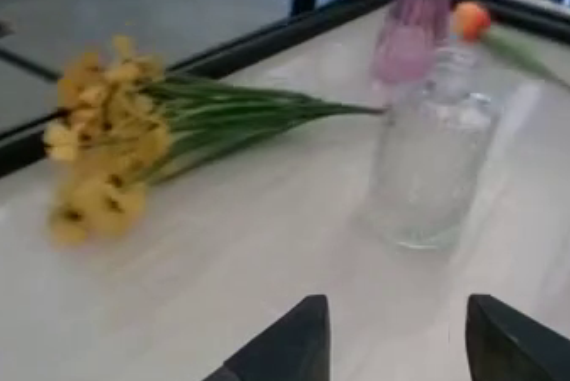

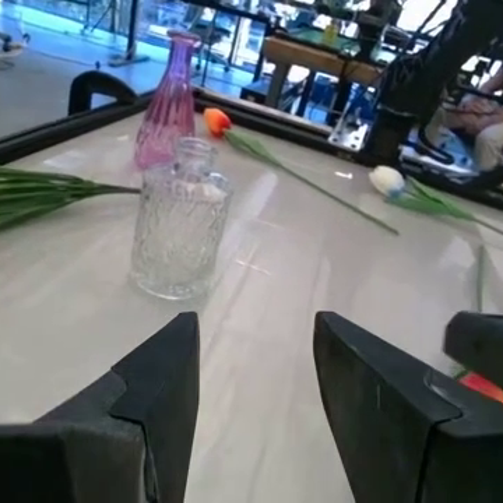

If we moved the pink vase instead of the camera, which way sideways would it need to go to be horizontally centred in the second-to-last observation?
left
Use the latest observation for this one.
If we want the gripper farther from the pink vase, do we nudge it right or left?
right
